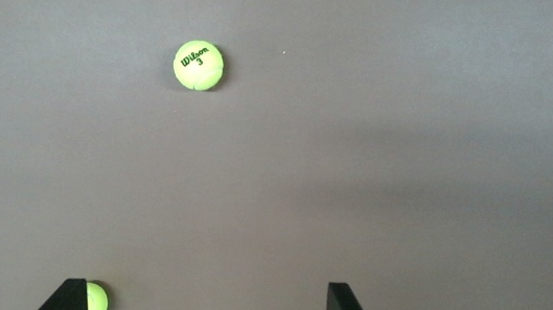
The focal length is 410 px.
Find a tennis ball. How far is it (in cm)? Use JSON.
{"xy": [199, 60], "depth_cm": 54.1}
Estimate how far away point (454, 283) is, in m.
0.63
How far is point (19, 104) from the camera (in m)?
0.63
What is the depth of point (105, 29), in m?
0.60
